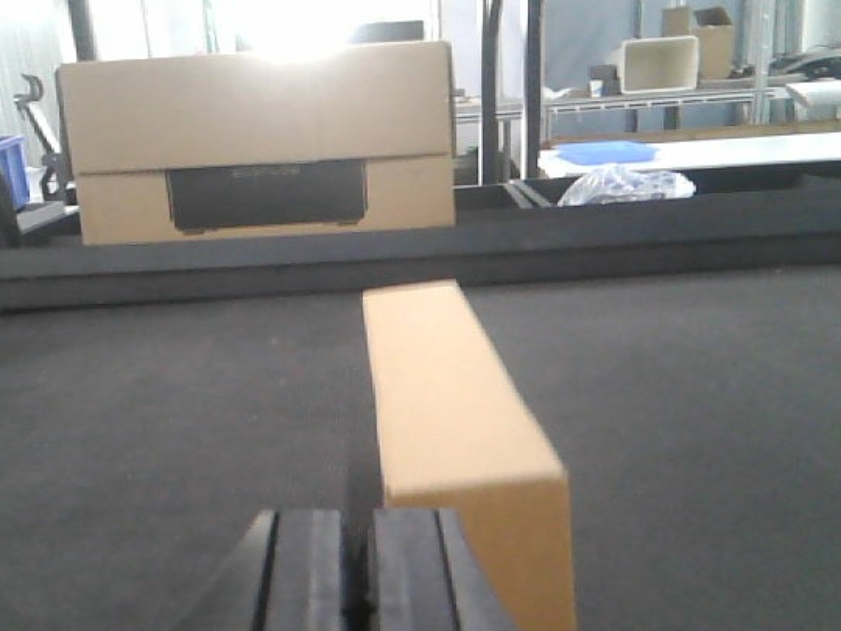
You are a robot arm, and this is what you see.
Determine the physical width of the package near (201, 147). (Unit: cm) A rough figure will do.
approx. 22 cm

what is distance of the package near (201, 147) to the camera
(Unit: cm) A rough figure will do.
approx. 95 cm

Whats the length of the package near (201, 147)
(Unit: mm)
approx. 472 mm

